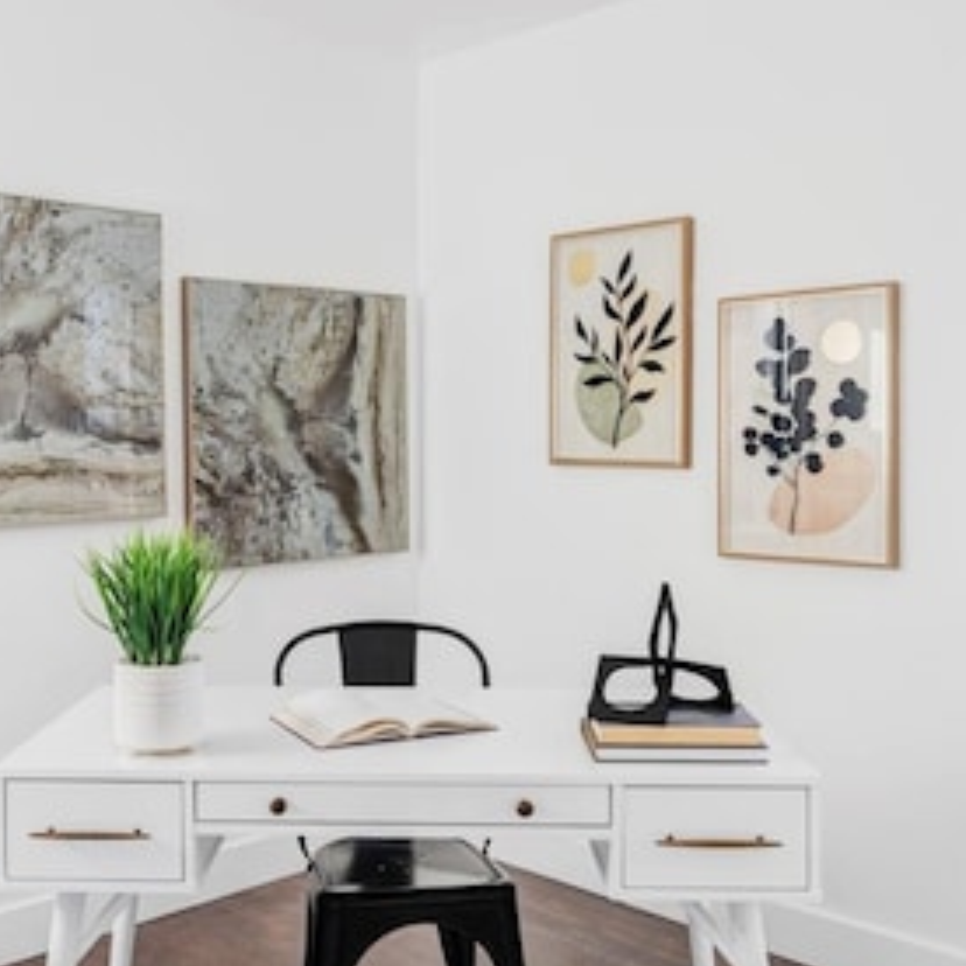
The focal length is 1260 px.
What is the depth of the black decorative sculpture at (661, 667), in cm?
220.3
